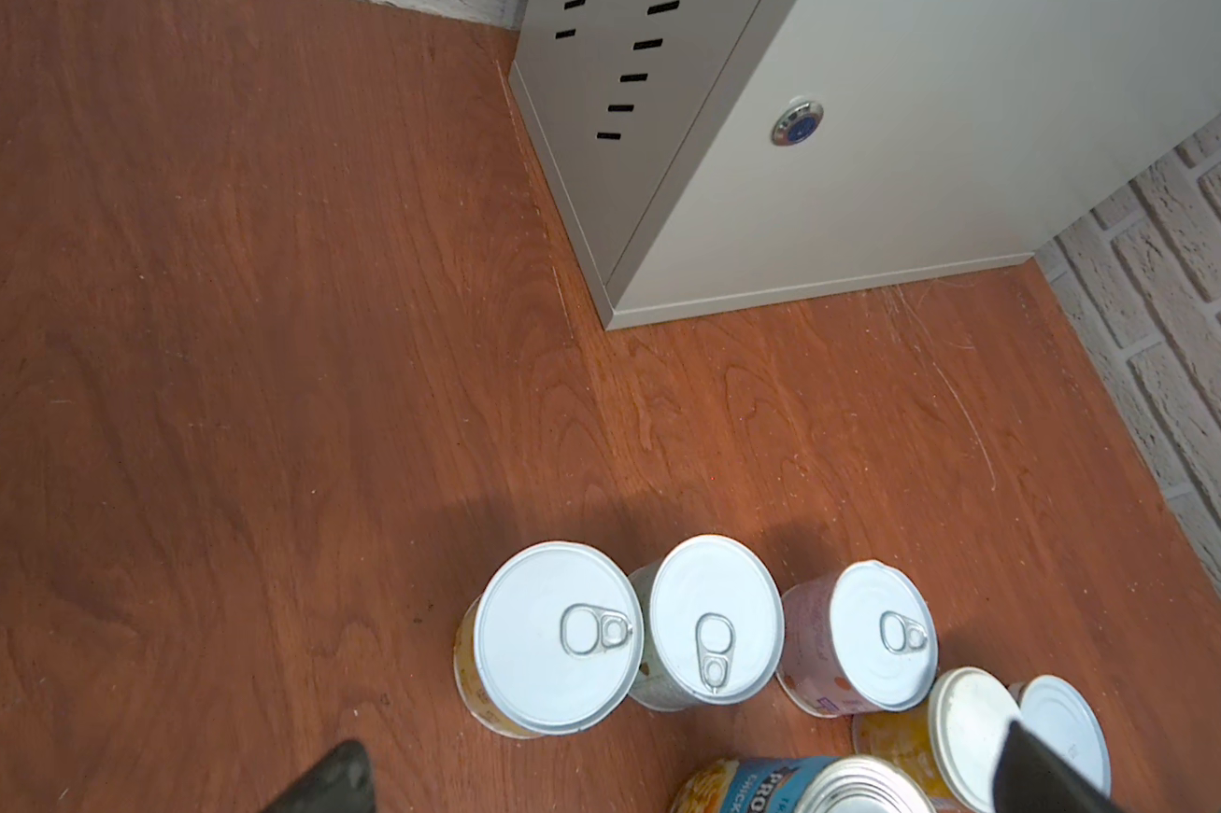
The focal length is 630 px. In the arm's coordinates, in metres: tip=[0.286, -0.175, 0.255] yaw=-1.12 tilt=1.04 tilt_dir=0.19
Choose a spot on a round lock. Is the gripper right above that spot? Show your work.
Round lock: pixel (798, 118)
Where the gripper would land: (457, 790)
Offset right in the picture ≈ 0.088 m
Offset up in the picture ≈ 0.261 m
Picture right, in the arm's axes = (cos(yaw), sin(yaw)) = (cos(-1.12), sin(-1.12)) = (0.436, -0.900)
Picture up, in the arm's axes = (-sin(yaw), cos(yaw)) = (0.900, 0.436)
Move = offset right · picture right + offset up · picture up = 0.088 · (0.436, -0.900) + 0.261 · (0.900, 0.436) = (0.273, 0.035) m
Target = tip + move = (0.286, -0.175) + (0.273, 0.035) = (0.559, -0.140) m
Distance to move = √(0.273² + 0.035²) = 0.275 m
Lined up (within 0.02 m)? 0.275 ≥ 0.02, so no
